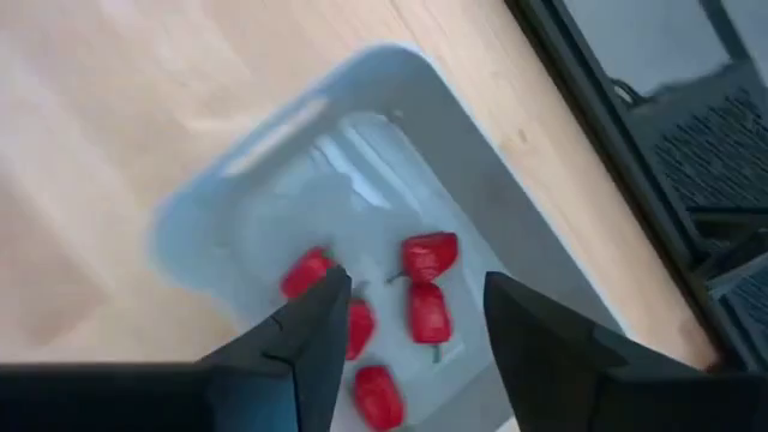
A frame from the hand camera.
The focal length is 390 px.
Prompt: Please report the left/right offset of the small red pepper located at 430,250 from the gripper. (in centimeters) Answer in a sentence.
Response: To line the gripper up with the small red pepper located at 430,250, it needs to move 1.5cm right.

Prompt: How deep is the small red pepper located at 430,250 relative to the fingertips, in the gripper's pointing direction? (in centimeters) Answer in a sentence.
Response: Along the gripper's pointing direction, the small red pepper located at 430,250 lies ahead of the fingertips by 11.3cm.

